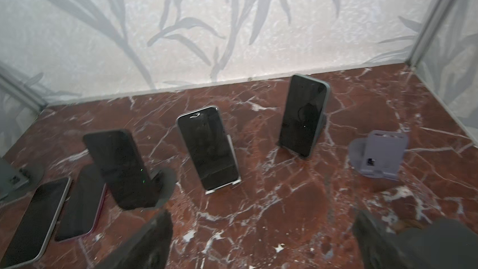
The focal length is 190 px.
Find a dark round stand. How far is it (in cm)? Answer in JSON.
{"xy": [167, 182], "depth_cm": 40.4}
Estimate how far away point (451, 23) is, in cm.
46.3
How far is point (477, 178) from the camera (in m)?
0.341
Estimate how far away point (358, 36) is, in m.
0.535
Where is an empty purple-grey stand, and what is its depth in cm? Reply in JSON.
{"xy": [378, 154], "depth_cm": 32.8}
